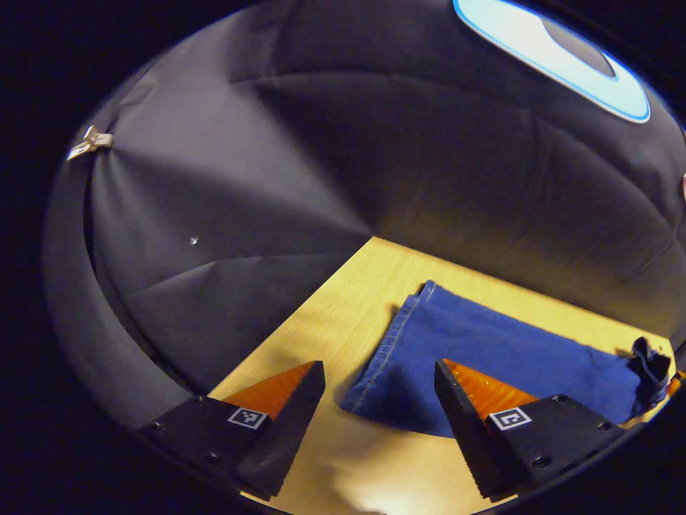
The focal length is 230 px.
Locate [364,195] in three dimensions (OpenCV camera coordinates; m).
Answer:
(0.031, -0.106, 0.332)

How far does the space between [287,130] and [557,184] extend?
0.367 meters

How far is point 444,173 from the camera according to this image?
0.245m

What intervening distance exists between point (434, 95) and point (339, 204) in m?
0.230

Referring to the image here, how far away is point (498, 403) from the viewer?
2.70 inches

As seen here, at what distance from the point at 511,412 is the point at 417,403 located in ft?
0.367

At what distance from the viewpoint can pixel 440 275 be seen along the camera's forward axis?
316 mm

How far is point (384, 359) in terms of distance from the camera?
187 millimetres

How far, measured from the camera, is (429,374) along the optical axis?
0.171 meters

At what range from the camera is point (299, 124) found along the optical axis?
275 millimetres

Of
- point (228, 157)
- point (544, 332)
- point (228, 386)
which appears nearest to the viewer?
point (228, 386)

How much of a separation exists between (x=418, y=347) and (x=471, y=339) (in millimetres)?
66

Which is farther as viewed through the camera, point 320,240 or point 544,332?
point 320,240

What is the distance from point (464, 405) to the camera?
0.252 ft

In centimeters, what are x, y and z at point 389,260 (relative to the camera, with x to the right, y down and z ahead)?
(7.1, 0.4, 34.1)

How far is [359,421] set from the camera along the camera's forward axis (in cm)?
13.7

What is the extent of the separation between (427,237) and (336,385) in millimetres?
273

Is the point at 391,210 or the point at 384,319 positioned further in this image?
the point at 391,210

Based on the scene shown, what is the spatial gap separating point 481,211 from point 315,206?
24.5cm

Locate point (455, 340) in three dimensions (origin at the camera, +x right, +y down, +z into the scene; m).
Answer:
(0.115, 0.101, 0.205)

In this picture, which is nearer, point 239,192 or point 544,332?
point 544,332

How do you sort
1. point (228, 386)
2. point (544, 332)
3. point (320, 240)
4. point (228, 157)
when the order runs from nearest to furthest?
point (228, 386) < point (544, 332) < point (228, 157) < point (320, 240)

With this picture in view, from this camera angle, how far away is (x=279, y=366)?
0.588 feet
